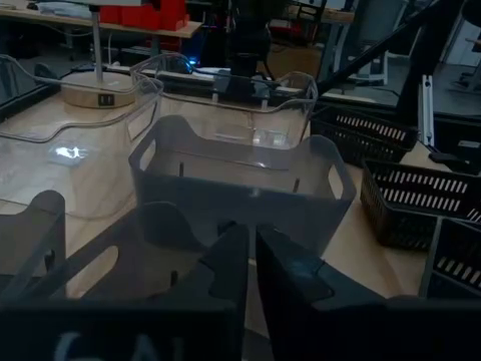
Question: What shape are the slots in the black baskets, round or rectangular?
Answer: Rectangular

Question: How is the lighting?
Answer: Dim and rather dark

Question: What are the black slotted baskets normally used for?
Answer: They are used for holding and organising small items.

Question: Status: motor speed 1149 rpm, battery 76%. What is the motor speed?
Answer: 1149 rpm

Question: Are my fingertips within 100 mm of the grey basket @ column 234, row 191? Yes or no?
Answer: no

